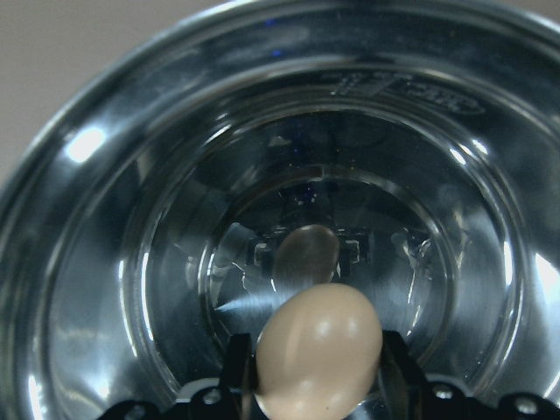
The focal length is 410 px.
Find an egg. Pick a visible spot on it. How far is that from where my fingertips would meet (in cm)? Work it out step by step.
Where the fingertips would meet: pixel (313, 357), depth: about 16.0 cm
Egg: pixel (318, 352), depth: about 12.8 cm
Ahead = object depth - fingertip depth = 12.8 - 16.0 = -3.2 cm
Right of the fingertips: about -0.1 cm
Down from the fingertips: about -1.3 cm
Distance = sqrt(ahead^2 + right^2 + down^2) = sqrt((-3.2)^2 + (-0.1)^2 + (-1.3)^2) = 3.5 cm
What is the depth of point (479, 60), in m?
0.12
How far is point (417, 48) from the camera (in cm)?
12.2
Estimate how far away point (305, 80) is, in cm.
13.5
